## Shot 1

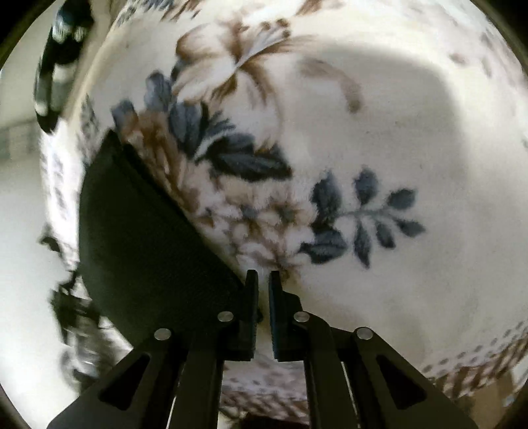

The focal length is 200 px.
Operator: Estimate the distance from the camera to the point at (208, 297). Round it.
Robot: 15 centimeters
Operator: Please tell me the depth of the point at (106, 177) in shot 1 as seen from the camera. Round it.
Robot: 16 centimeters
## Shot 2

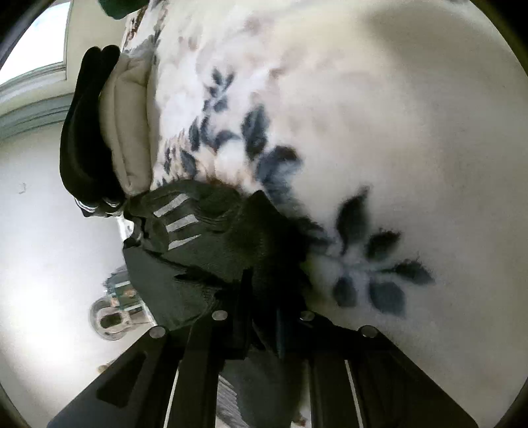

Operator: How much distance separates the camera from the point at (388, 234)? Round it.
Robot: 9 centimeters
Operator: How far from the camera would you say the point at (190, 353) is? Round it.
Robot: 5 centimeters
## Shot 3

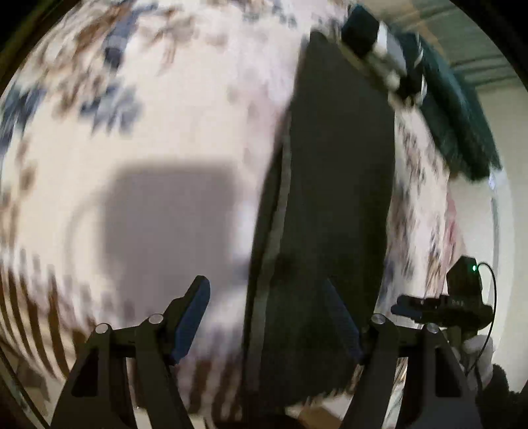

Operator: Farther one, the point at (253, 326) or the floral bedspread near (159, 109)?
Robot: The point at (253, 326)
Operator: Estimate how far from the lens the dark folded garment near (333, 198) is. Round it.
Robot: 21 centimeters
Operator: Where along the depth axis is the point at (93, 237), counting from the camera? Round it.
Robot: 10 centimeters
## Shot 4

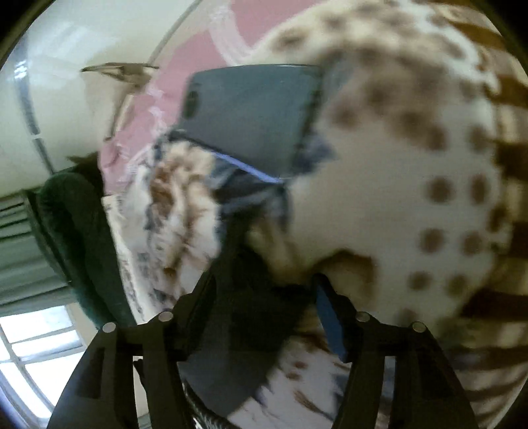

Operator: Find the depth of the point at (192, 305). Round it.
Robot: 7 centimeters
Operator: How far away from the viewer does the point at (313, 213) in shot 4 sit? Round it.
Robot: 13 centimeters
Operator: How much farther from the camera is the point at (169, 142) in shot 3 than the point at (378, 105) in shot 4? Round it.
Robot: 4 centimeters
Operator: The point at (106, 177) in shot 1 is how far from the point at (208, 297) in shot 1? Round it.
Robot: 16 centimeters
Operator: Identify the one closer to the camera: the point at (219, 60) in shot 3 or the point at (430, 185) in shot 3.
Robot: The point at (219, 60) in shot 3
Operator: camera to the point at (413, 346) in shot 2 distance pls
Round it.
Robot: 9 centimeters
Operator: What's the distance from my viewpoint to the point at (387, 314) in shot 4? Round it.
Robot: 10 centimeters
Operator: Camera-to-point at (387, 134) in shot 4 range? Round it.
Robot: 10 centimeters
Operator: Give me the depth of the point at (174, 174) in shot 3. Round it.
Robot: 13 centimeters
